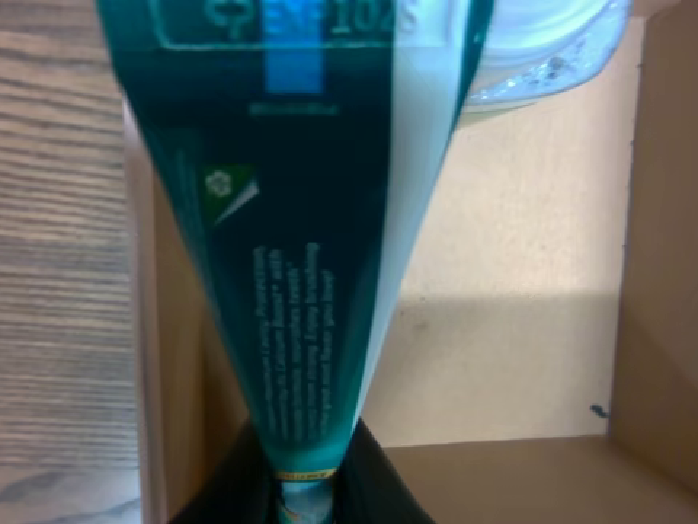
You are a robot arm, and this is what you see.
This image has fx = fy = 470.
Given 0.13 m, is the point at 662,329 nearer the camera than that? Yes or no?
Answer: No.
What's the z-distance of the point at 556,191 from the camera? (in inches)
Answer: 8.1 in.
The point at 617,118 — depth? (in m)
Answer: 0.207 m.
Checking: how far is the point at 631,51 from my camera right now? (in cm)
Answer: 20.4 cm.
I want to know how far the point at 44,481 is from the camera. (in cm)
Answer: 17.6 cm.
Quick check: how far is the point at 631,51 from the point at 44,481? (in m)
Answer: 0.295 m.
